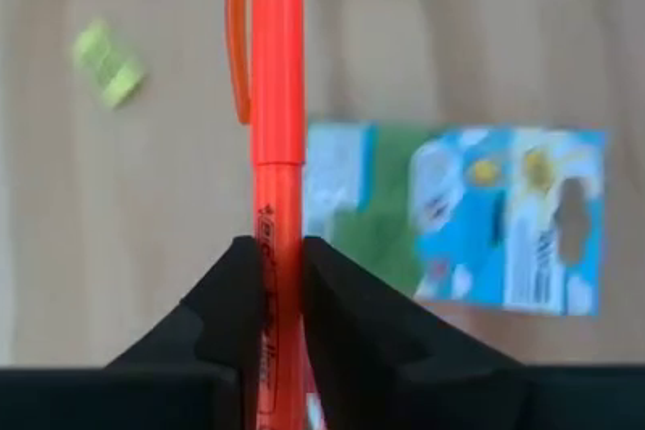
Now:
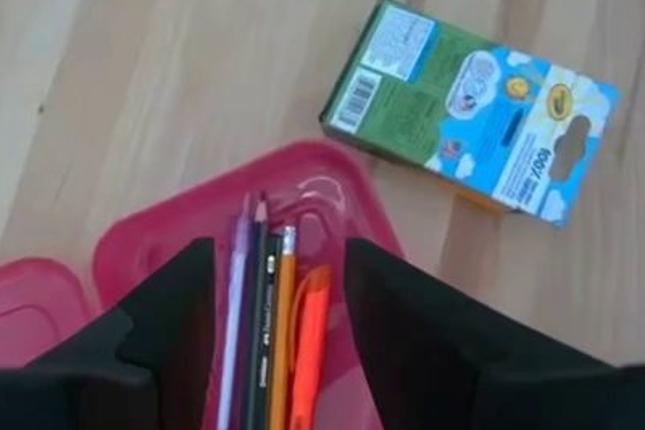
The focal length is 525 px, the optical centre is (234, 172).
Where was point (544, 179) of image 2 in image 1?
[556, 267]
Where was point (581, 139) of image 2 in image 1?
[579, 207]
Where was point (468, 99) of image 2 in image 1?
[434, 204]
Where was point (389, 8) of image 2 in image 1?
[313, 129]
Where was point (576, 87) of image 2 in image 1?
[551, 147]
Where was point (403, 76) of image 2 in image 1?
[354, 201]
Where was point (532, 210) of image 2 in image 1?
[556, 307]
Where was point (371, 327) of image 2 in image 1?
on the gripper
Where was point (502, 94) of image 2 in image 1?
[469, 185]
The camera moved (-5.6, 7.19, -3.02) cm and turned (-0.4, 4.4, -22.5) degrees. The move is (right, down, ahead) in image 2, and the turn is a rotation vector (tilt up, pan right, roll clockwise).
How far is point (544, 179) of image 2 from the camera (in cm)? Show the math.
Match in image 1: (556, 267)
Lens distortion: small
Corrected for the turn = (556, 267) rotated by (0.4, -4.4, 22.5) degrees = (447, 363)
Disparity in y = 363 − 179 = 184 px
Pixels from centre = 363 − 172 = 191 px
Depth = (focal length × move down − pixels from centre × move ahead) ÷ disparity = (525 × 7.19 − 191 × (-3.02)) ÷ 184 = (3774.75 − (-576.82)) ÷ 184 = 4351.57 ÷ 184 = 23.6 cm
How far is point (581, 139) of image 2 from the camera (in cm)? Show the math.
Match in image 1: (579, 207)
Lens distortion: small
Corrected for the turn = (579, 207) rotated by (0.4, -4.4, 22.5) degrees = (488, 318)
Disparity in y = 318 − 139 = 179 px
Pixels from centre = 318 − 172 = 146 px
Depth = (focal length × move down − pixels from centre × move ahead) ÷ disparity = (525 × 7.19 − 146 × (-3.02)) ÷ 179 = (3774.75 − (-440.92)) ÷ 179 = 4215.67 ÷ 179 = 23.6 cm
